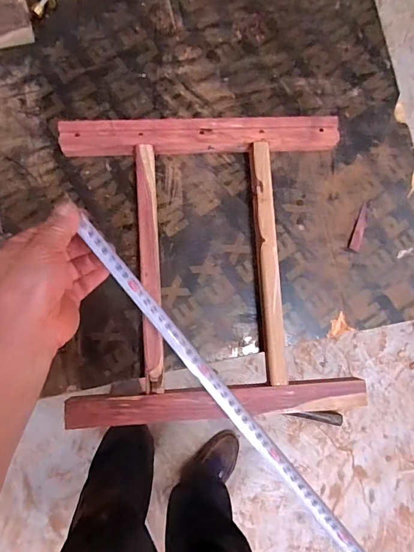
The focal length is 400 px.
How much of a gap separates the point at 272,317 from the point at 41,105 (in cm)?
37.1

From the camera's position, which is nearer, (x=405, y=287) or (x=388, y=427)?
(x=405, y=287)

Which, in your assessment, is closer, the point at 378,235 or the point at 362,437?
the point at 378,235

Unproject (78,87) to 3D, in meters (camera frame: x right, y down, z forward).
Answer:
(-0.155, -0.229, 0.488)

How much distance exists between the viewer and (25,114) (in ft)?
1.57

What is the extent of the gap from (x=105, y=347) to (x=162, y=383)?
7.9 centimetres

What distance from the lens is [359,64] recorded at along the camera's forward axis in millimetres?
520

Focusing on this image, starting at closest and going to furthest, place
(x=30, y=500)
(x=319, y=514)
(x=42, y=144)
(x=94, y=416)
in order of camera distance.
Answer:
(x=319, y=514)
(x=94, y=416)
(x=42, y=144)
(x=30, y=500)

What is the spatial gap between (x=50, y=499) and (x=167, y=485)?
322 millimetres

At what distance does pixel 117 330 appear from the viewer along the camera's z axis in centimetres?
46.5

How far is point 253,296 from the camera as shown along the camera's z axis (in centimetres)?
48.0

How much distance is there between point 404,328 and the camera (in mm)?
1203

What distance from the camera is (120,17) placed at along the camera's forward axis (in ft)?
1.65

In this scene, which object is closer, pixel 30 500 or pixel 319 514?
pixel 319 514

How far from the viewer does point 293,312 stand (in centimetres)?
48.4

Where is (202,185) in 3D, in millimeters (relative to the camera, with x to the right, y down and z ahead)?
(-6, -111, 493)

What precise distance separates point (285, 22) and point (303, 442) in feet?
3.39

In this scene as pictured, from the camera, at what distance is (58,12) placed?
1.626 feet

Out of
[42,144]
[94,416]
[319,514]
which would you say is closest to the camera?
[319,514]

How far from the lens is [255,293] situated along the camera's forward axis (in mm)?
481

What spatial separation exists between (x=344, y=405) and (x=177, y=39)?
1.594 ft

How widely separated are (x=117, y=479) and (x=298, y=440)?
59.9 centimetres

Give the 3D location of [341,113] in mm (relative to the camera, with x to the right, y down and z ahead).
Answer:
(170, -205, 509)
